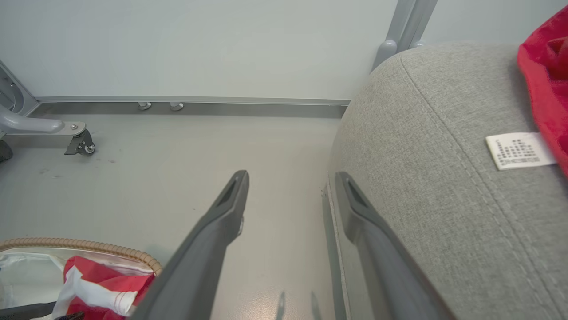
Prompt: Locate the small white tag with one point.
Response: (519, 151)

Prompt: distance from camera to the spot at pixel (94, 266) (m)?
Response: 0.240 m

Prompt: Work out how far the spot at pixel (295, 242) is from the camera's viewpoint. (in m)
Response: 0.425 m

